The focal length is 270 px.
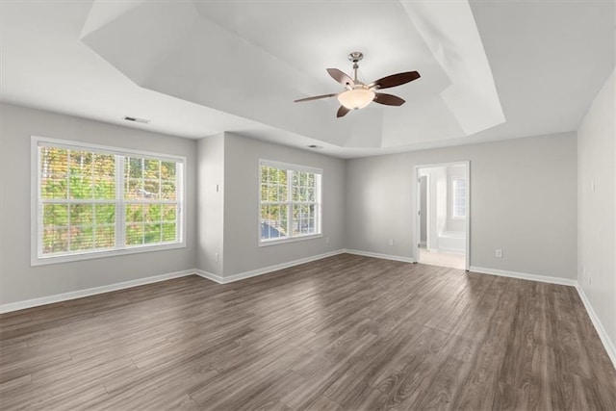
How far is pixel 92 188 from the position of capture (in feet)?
12.7

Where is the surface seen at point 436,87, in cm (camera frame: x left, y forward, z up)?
(-182, 388, 168)

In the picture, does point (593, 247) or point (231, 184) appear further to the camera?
point (231, 184)

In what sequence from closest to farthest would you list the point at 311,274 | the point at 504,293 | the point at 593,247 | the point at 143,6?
1. the point at 143,6
2. the point at 593,247
3. the point at 504,293
4. the point at 311,274

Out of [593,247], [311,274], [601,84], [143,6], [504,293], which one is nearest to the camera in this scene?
[143,6]

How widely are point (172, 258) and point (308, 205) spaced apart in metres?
2.94

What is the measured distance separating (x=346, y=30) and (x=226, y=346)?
314cm

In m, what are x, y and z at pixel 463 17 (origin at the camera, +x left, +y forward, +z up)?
(-1.02, 1.80, 1.23)

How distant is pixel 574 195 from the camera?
4285 millimetres

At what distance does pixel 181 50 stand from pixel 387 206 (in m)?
5.02

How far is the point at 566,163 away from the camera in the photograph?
4.35 meters

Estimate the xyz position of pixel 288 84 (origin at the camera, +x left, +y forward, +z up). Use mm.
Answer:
(260, 3607, 1595)

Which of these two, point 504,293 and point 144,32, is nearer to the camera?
point 144,32

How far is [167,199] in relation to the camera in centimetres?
469

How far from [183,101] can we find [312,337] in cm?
288

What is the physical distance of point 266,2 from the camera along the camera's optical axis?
229cm

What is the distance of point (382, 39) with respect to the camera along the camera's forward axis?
109 inches

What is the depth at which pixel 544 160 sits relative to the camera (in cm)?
452

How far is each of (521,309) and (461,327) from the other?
1.10 meters

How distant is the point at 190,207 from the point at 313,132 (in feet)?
8.33

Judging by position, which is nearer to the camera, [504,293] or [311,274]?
[504,293]

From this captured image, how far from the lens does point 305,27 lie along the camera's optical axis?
2.60m

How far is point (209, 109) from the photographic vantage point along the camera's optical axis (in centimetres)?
333
